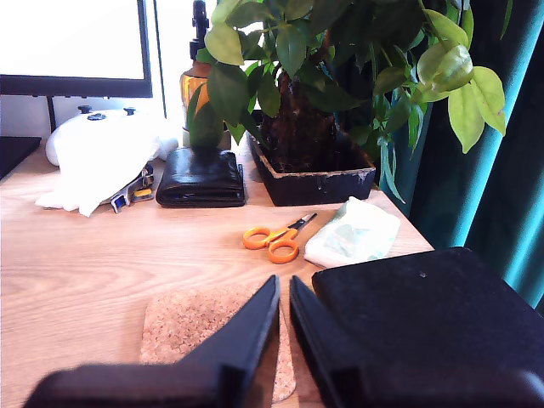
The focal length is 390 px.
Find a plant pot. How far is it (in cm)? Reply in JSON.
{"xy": [310, 174], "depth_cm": 40.8}
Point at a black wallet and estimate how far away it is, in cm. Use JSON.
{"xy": [201, 176], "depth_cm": 42.4}
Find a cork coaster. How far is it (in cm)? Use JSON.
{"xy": [195, 327], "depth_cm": 26.8}
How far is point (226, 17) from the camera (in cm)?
36.3
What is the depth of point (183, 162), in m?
0.447
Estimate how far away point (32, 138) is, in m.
0.538
